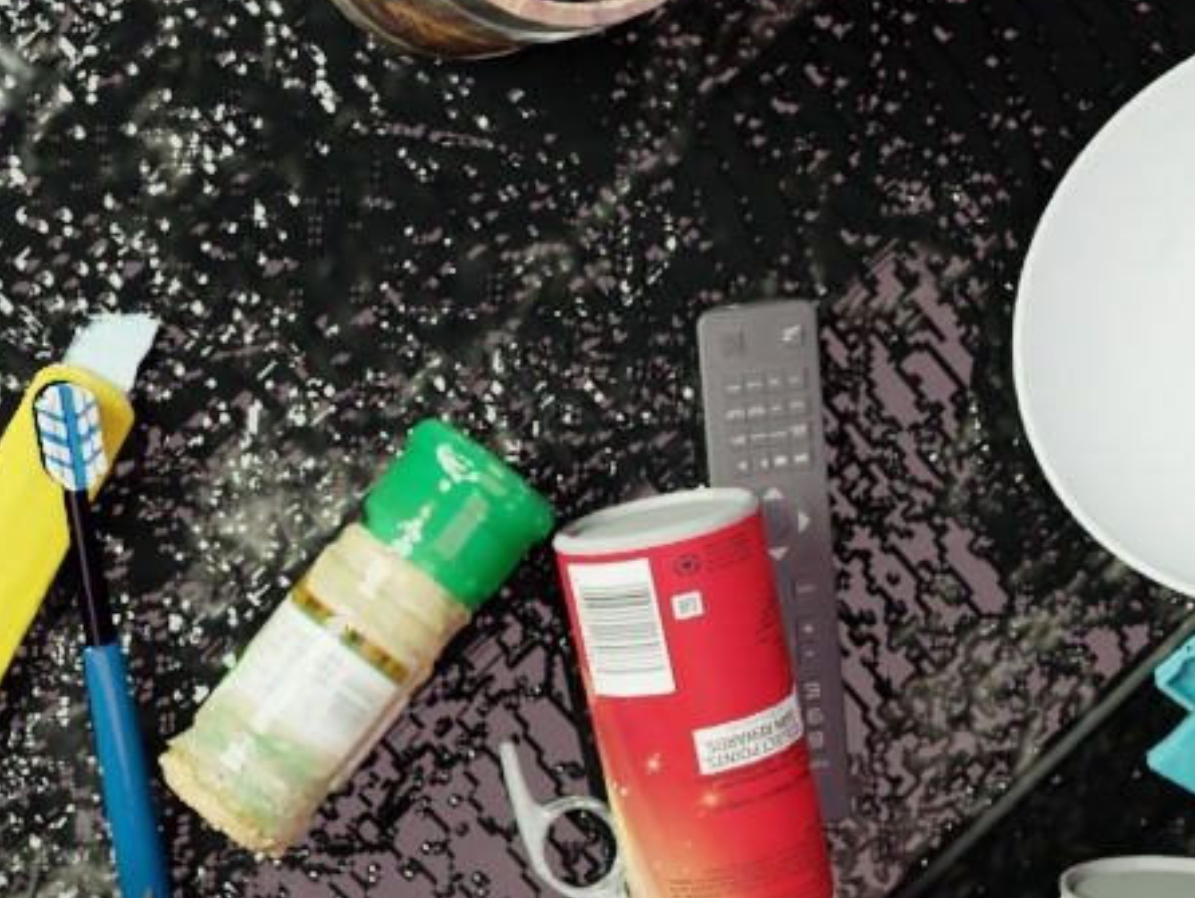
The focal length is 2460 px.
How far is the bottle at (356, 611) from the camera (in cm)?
59.8
